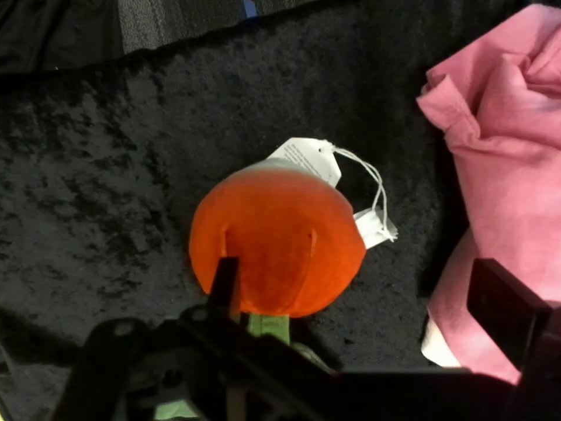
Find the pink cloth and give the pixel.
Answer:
(548, 192)

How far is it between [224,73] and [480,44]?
125 millimetres

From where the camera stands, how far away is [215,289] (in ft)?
0.426

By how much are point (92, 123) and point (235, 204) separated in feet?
0.309

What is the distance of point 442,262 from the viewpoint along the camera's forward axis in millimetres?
265

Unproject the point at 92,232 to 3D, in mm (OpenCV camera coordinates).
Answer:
(-107, 13, 243)

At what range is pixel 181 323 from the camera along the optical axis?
0.111m

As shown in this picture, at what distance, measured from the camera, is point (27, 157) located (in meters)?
0.225

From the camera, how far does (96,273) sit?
0.827ft

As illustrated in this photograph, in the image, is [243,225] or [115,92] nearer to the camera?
[243,225]

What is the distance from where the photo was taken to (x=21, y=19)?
0.934m

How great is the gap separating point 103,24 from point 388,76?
0.928m

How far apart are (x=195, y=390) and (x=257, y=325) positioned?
97 mm

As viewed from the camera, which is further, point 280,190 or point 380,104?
point 380,104

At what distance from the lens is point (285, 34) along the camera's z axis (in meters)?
0.212

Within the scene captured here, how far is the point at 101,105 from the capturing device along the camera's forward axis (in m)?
0.218

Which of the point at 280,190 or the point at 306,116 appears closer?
the point at 280,190

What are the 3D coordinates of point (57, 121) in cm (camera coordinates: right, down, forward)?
(-11.5, -4.6, 22.0)
